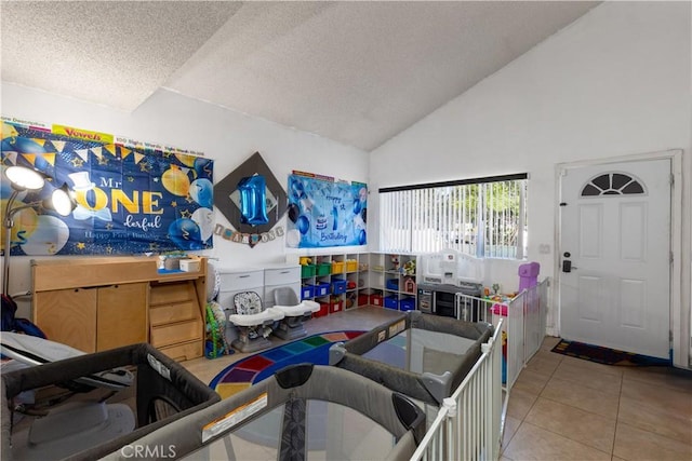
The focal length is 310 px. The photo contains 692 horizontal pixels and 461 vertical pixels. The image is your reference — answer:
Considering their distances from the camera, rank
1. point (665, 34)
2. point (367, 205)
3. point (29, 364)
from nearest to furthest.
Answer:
point (29, 364), point (665, 34), point (367, 205)

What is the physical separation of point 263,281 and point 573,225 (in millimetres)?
3898

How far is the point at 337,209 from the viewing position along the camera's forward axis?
5262 mm

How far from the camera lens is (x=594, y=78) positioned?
11.9 ft

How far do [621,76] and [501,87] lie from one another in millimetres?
1287

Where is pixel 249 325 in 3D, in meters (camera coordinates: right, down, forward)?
(-1.03, 1.01, 3.29)

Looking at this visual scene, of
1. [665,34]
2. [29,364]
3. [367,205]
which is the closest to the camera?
[29,364]

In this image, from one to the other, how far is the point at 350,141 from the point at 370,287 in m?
2.61

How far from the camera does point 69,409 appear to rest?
74.6 inches

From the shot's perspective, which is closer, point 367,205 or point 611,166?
point 611,166

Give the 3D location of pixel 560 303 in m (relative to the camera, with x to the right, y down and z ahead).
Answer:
(2.68, 0.92, 3.86)

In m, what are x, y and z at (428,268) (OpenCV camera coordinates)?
(1.27, 0.58, 4.72)

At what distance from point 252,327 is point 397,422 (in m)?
2.81

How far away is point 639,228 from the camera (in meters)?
3.38

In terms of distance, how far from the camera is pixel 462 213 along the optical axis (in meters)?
4.71

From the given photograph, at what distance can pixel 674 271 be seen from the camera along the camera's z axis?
3.20 metres

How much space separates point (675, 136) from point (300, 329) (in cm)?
461

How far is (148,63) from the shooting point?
7.84 ft

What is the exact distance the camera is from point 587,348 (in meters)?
3.54

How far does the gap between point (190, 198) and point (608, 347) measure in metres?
5.13

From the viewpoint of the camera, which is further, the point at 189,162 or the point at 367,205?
the point at 367,205

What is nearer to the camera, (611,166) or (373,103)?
(611,166)

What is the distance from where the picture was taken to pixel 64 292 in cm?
250
